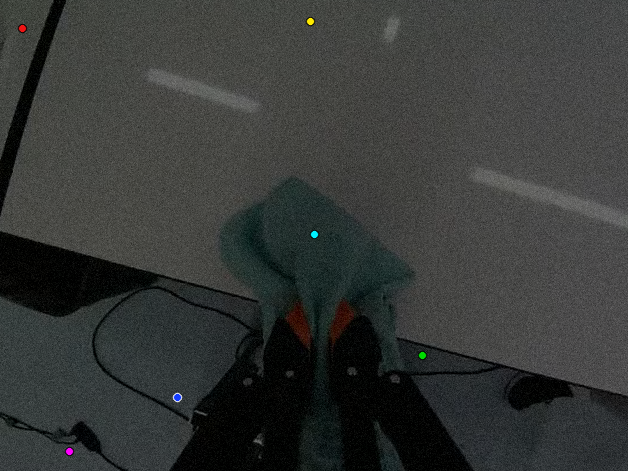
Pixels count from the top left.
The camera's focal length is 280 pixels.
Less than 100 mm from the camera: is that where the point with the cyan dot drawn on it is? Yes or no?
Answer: No
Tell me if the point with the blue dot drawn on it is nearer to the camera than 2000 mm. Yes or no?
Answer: Yes
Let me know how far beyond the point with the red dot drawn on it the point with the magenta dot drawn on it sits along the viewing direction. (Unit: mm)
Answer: Estimated 631 mm.
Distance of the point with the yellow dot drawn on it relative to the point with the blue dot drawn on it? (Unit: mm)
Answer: Roughly 1180 mm.
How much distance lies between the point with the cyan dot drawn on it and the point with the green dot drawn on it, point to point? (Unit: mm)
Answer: Straight line: 987 mm.
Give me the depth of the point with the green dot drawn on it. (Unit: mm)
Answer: Looks like 971 mm.
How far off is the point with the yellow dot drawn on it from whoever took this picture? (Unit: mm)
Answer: It's about 279 mm away.
